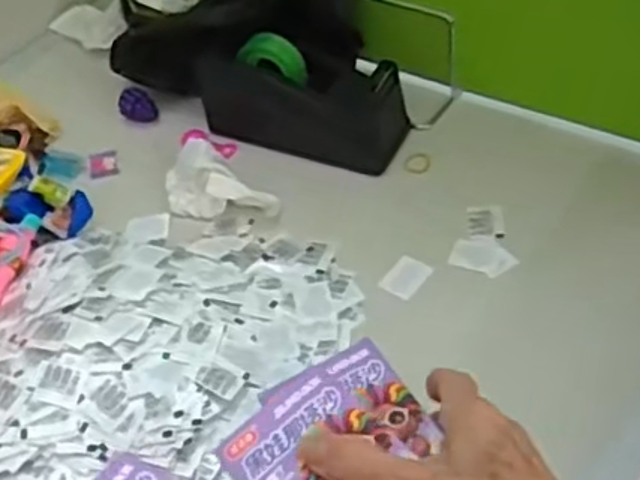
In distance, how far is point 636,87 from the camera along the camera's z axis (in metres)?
0.716

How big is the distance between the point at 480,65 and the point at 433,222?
29.0cm

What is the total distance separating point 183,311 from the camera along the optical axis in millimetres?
526

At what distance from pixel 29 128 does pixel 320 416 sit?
0.416 meters

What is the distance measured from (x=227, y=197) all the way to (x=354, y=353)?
19.1 centimetres

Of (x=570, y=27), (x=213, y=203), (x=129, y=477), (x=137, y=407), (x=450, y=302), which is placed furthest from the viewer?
(x=570, y=27)

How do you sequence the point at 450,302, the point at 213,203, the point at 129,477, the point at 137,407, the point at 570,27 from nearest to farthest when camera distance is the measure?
the point at 129,477 < the point at 137,407 < the point at 450,302 < the point at 213,203 < the point at 570,27

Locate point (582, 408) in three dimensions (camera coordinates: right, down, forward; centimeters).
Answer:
(14.8, 9.5, 48.2)

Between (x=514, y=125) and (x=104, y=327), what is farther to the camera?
(x=514, y=125)

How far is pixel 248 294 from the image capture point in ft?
1.810

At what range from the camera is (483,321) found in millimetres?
534

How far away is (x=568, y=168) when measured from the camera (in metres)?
0.609

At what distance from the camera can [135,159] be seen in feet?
2.183

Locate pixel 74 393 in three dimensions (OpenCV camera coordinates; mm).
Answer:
(-141, 88, 493)

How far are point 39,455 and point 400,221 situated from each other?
275mm

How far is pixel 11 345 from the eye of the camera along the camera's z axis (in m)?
0.522

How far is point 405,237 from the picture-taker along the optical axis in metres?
0.583

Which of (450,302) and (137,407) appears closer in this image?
(137,407)

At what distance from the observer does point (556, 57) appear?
2.526 feet

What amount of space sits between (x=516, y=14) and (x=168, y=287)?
0.442 meters

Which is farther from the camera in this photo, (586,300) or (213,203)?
(213,203)

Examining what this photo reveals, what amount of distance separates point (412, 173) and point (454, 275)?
101 mm

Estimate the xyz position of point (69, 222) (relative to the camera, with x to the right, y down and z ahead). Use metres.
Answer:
(-0.176, -0.012, 0.604)
